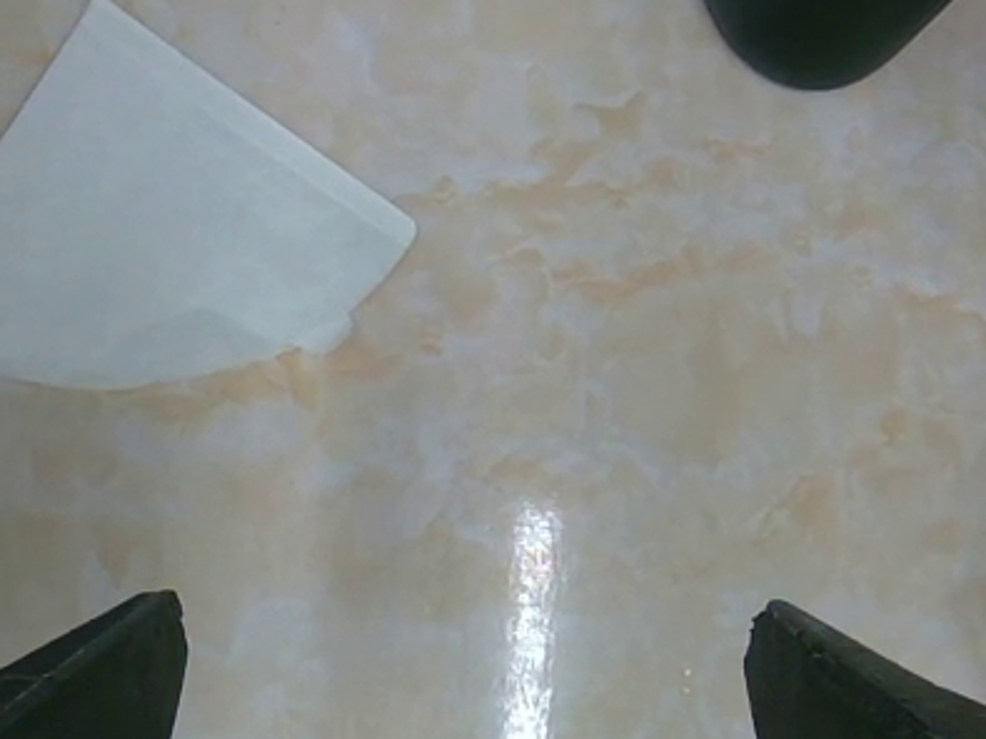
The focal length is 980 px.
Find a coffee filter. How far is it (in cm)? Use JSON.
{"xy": [153, 210], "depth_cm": 28.8}
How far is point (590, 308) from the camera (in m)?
0.333
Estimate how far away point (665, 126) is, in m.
0.342
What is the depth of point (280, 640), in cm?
30.1
